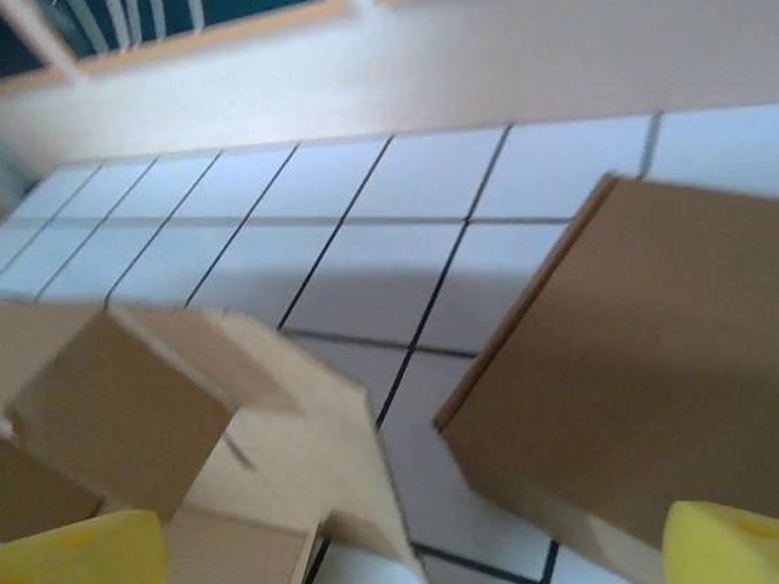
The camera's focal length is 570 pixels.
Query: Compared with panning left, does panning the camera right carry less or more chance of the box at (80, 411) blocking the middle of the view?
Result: Less.
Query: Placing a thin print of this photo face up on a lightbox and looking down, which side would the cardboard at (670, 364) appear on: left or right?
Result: Right.
